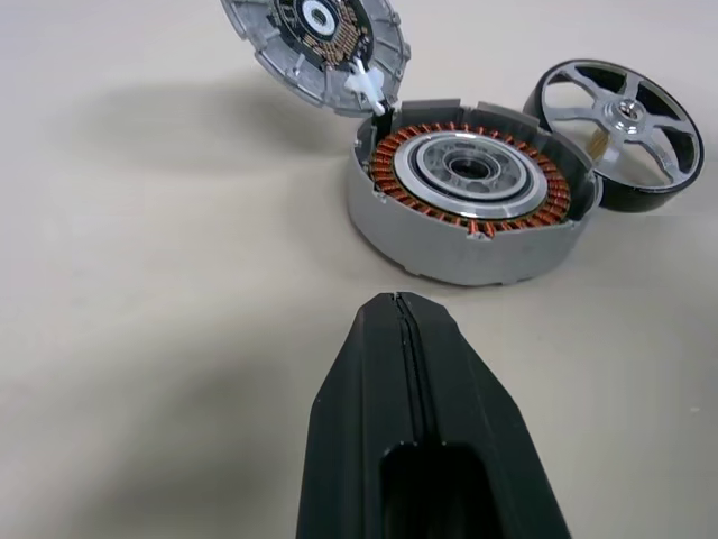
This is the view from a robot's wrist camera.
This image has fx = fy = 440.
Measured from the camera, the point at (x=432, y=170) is 16.7 centimetres away.
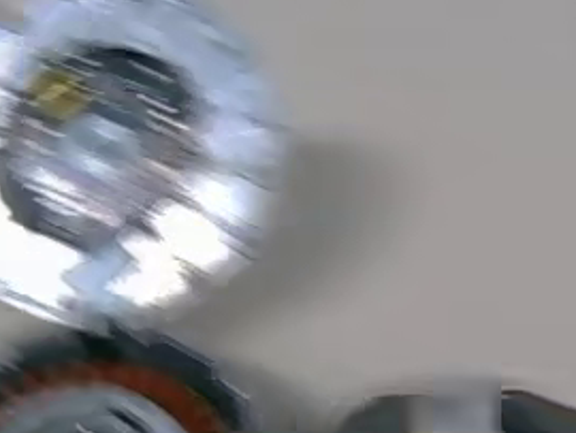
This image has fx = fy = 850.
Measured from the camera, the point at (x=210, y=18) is 22.6 centimetres away.
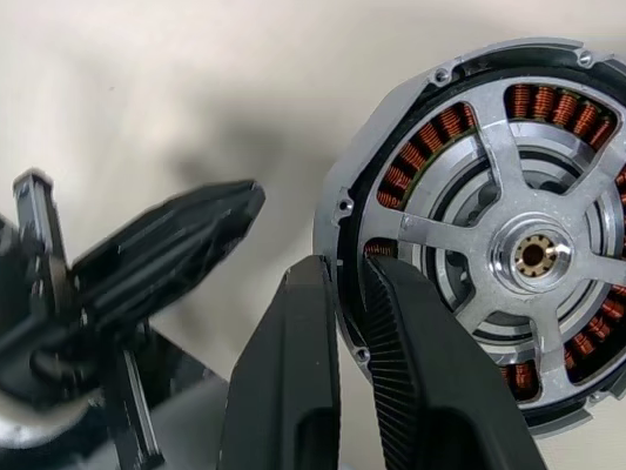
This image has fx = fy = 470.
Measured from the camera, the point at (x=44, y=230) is 16.1 centimetres away.
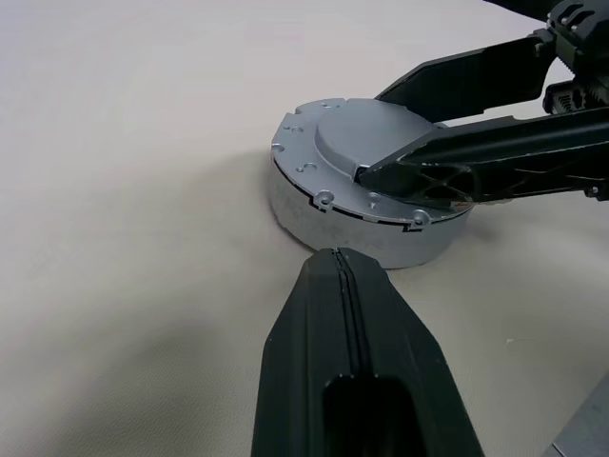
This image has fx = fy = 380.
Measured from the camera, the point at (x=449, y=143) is 11.7 centimetres away.
